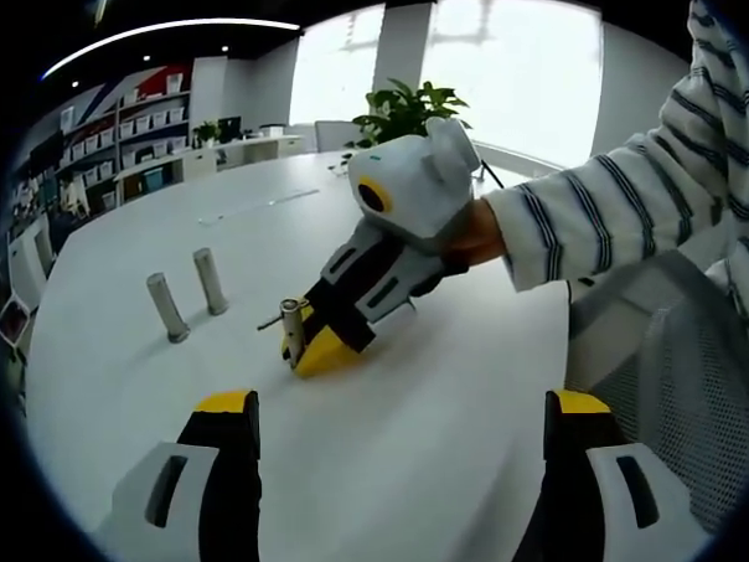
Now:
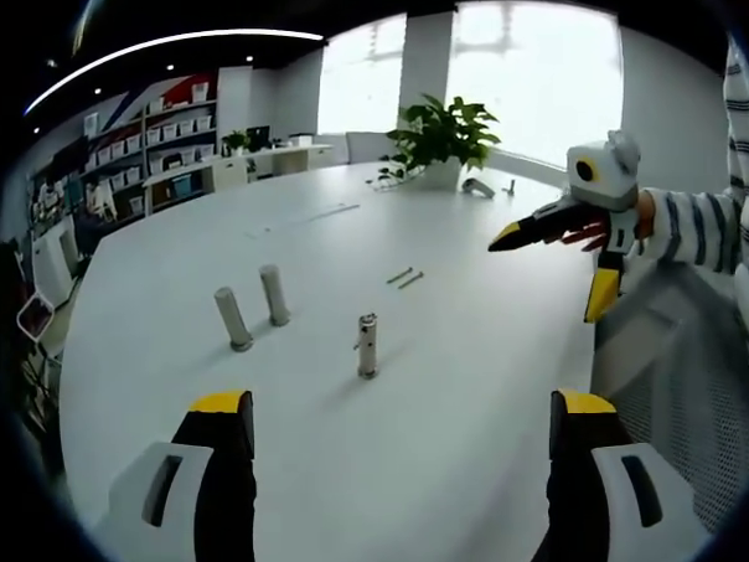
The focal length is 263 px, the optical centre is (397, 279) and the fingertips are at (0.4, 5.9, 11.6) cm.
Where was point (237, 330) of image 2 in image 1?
[172, 320]
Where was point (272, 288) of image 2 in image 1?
[206, 274]
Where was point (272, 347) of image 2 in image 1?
[206, 337]
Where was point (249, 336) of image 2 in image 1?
[185, 326]
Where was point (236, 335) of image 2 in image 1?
[171, 325]
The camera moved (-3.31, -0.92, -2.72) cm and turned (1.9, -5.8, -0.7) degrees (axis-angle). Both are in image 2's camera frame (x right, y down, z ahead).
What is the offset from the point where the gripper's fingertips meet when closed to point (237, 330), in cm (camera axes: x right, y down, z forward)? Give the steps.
Same point in image 1: (172, 320)
Lens distortion: too large to triangulate
Estimated depth ~ 21.6 cm
Right of the camera ~ -15.4 cm
Down from the camera ~ 4.9 cm
From the fingertips = (right, down, depth) - fingertips = (-15.4, 4.9, 21.6) - (0.4, 5.9, 11.6) = (-15.8, -1.0, 10.0) cm
Between the fingers? no
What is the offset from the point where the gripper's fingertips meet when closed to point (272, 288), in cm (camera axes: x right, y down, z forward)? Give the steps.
Same point in image 1: (206, 274)
Lens distortion: too large to triangulate
Estimated depth ~ 24.1 cm
Right of the camera ~ -12.4 cm
Down from the camera ~ 0.9 cm
From the fingertips = (right, down, depth) - fingertips = (-12.4, 0.9, 24.1) - (0.4, 5.9, 11.6) = (-12.8, -5.0, 12.5) cm
Between the fingers? no
